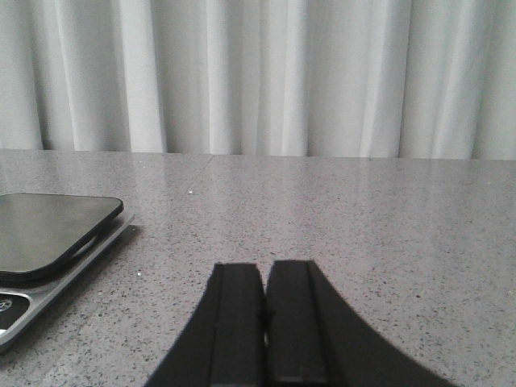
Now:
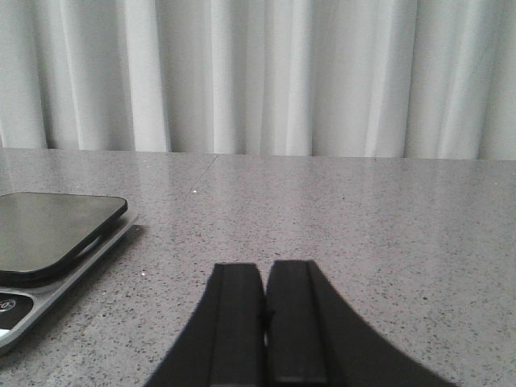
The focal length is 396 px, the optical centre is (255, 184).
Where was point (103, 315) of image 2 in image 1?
[99, 315]
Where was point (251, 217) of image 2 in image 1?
[247, 217]
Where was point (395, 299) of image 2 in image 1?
[388, 297]
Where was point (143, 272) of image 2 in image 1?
[138, 272]
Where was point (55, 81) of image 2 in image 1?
[50, 82]
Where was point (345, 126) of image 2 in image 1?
[340, 127]
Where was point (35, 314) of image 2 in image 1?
[31, 314]
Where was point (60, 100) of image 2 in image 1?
[55, 101]
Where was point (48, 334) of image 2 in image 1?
[44, 334]
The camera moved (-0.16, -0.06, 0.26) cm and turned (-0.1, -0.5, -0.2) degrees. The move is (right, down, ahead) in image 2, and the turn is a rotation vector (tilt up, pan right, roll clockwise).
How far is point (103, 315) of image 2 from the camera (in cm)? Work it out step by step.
Same point in image 1: (99, 315)
Lens distortion: small
Without the rotation = (99, 315) rotated by (0.1, 0.5, 0.2) degrees = (103, 313)
Parallax in y = 313 - 315 = -2 px, too small to triangulate
Estimated depth ≈ 28.3 cm
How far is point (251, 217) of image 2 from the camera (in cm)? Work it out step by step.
Same point in image 1: (247, 217)
Lens distortion: small
Without the rotation = (247, 217) rotated by (0.1, 0.5, 0.2) degrees = (250, 216)
Parallax in x = 250 - 251 = -1 px, too small to triangulate
Estimated depth ≈ 44.5 cm
